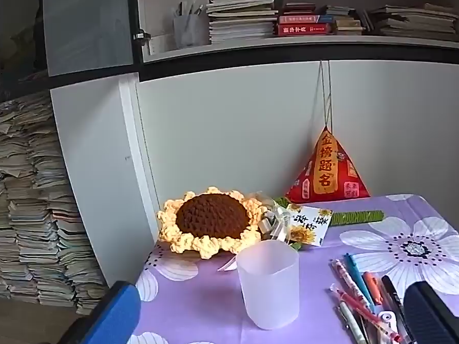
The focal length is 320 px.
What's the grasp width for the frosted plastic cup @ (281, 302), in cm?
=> roughly 7.0 centimeters
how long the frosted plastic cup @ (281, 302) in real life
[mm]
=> It's 116 millimeters long.
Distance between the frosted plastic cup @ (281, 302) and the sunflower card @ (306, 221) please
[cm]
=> Roughly 23.0 centimeters.
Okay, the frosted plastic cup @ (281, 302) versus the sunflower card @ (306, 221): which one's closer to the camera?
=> Going with the frosted plastic cup.
